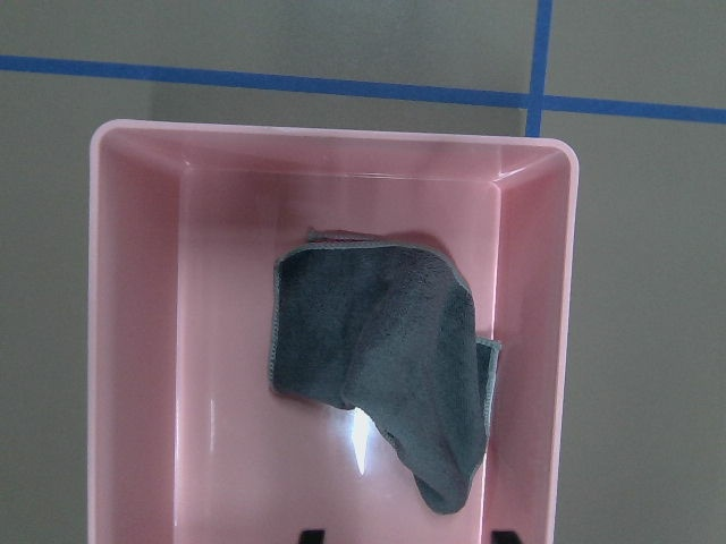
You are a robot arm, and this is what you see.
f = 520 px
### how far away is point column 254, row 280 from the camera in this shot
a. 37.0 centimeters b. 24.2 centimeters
a.

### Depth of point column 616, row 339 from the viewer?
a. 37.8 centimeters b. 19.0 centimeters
a.

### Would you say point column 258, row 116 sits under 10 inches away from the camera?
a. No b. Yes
a.

